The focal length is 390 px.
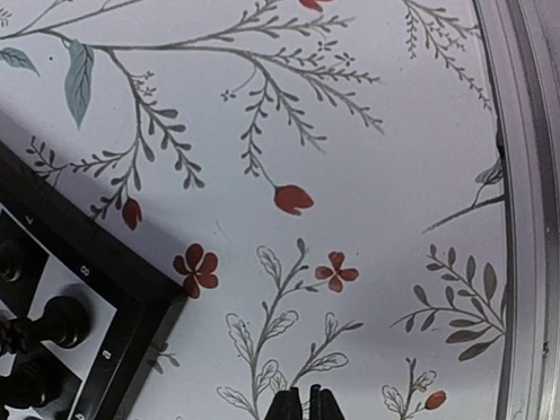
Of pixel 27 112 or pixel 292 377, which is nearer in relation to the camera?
pixel 292 377

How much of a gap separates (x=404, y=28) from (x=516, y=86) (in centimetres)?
4.4

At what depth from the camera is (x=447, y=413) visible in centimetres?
10.8

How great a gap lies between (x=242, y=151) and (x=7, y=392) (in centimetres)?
11.4

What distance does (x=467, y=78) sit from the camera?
0.112m

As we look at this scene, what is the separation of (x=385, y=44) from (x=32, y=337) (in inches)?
5.81

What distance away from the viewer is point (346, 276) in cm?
11.6

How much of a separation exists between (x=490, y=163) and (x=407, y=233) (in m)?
0.036

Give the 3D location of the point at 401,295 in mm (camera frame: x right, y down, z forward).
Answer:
(37, 26, 113)

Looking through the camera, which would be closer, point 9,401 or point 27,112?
point 9,401

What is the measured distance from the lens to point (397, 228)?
0.114 meters

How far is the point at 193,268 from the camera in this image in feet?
0.407

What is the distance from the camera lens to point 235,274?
122 mm

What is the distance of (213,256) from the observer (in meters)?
0.123

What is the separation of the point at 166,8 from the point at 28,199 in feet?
0.288

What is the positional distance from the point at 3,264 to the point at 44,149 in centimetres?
5.1

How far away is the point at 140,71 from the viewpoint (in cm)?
13.1

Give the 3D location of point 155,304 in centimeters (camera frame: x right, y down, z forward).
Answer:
(-3.8, 2.8, 11.0)

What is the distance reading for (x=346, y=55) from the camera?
0.119 m

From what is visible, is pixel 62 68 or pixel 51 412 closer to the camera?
pixel 51 412

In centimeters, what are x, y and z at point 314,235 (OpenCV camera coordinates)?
(1.1, 0.8, 11.8)
